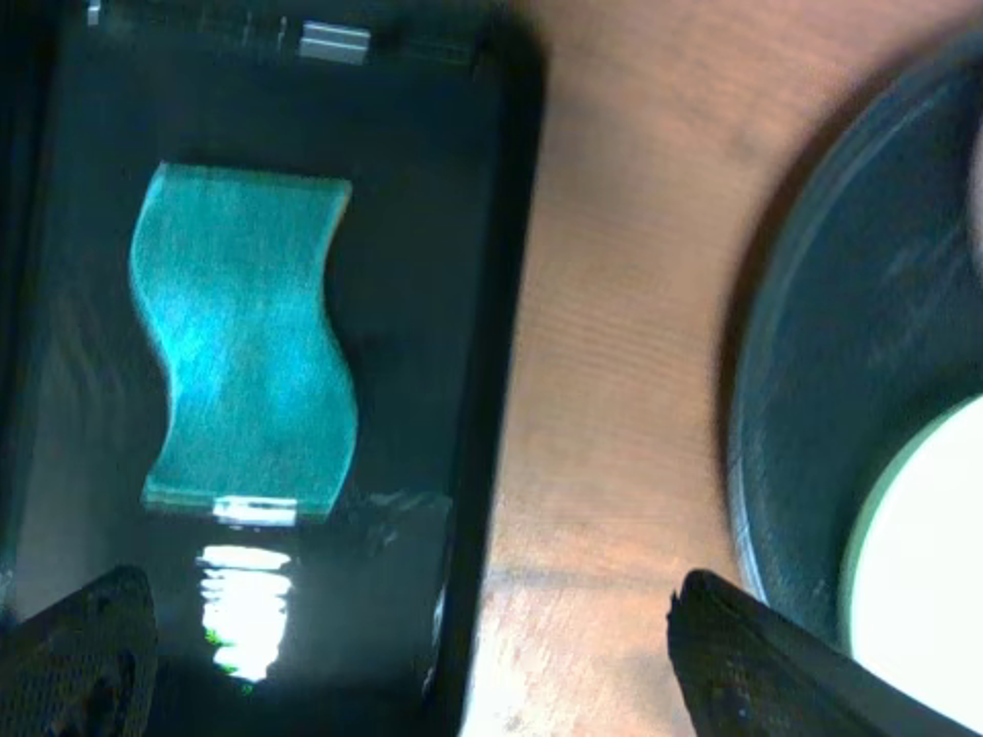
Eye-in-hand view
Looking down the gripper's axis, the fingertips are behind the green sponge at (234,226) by 158 millimeters.
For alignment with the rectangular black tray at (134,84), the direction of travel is left.
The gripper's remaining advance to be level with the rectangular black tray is 200 millimeters.
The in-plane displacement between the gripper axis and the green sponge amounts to 62 millimeters left and 16 millimeters up.
